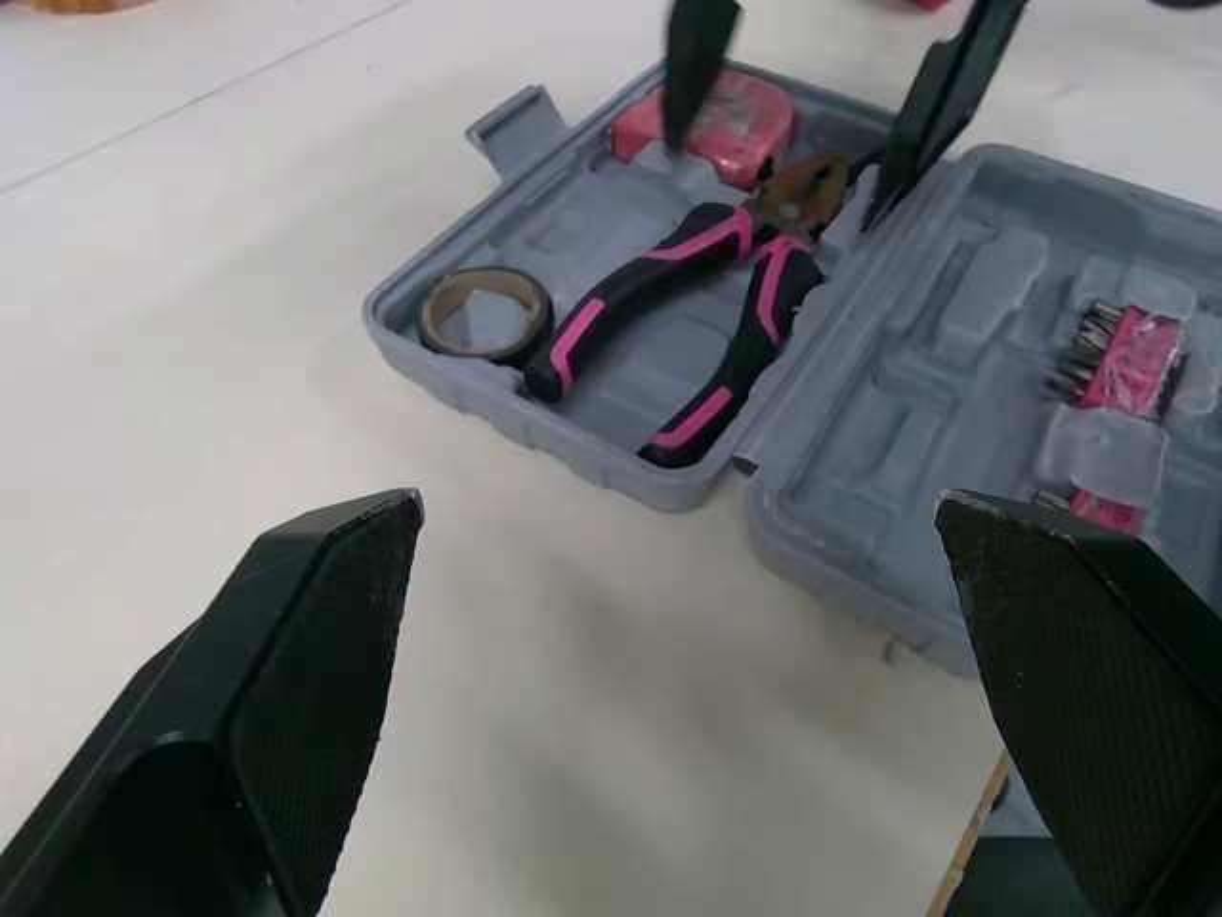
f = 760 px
The case at pixel x=905, y=392 is at a depth of 8.6 inches.
The distance between the lens and the black tape roll at pixel x=447, y=297 is 9.4 inches.
Edge to edge, the black tape roll at pixel x=447, y=297 spans 1.6 inches.
